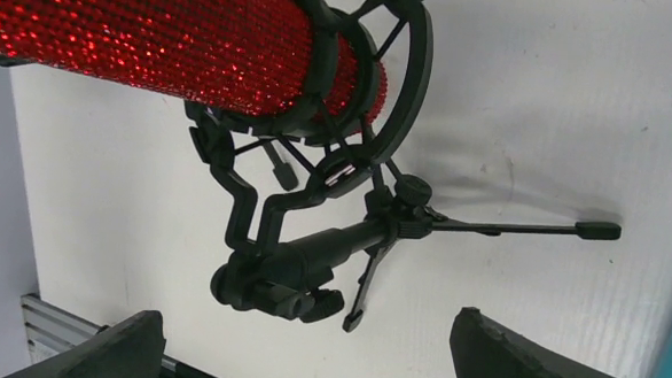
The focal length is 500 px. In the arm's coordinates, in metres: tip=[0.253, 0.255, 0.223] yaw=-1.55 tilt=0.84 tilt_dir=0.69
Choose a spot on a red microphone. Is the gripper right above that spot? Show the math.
Red microphone: at (201, 39)
Where the gripper would land: (480, 226)
Gap right in the picture: about -0.013 m
Gap up in the picture: about 0.075 m
Picture right, in the arm's axes = (cos(yaw), sin(yaw)) = (cos(-1.55), sin(-1.55)) = (0.021, -1.000)
Picture up, in the arm's axes = (-sin(yaw), cos(yaw)) = (1.000, 0.021)
Move = gap right * picture right + gap up * picture up = -0.013 * (0.021, -1.000) + 0.075 * (1.000, 0.021) = (0.075, 0.015) m
New position = tip + move = (0.253, 0.255) + (0.075, 0.015) = (0.328, 0.270) m
Length of the move = sqrt(0.075^2 + 0.015^2) = 0.076 m
Lined up (within 0.02 m)? 0.076 >= 0.02, so no
